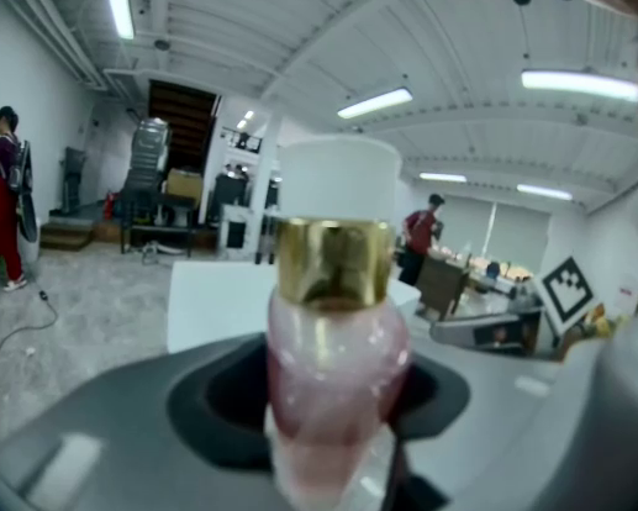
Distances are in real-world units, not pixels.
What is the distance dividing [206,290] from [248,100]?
328.1 centimetres

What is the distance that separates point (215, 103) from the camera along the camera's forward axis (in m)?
2.623

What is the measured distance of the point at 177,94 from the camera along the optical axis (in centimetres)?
207.2

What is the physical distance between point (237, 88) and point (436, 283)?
3.979m

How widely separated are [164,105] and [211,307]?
13.156 feet

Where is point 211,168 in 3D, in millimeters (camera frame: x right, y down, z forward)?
(-1907, -1515, 2811)

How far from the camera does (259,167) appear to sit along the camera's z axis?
2918 millimetres

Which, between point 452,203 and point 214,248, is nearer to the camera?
point 214,248

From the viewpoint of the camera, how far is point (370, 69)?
5.251 ft

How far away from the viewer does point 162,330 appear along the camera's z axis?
103.5cm

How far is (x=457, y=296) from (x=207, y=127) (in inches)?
205.25

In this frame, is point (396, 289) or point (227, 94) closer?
point (396, 289)

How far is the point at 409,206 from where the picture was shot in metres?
5.813

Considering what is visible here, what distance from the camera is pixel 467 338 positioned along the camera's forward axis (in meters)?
0.179

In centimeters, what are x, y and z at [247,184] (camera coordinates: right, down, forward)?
(-143.0, -140.1, 340.4)

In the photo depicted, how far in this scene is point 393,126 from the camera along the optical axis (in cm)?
257.1

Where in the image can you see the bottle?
[336, 356]

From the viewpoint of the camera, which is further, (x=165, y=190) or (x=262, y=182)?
(x=262, y=182)
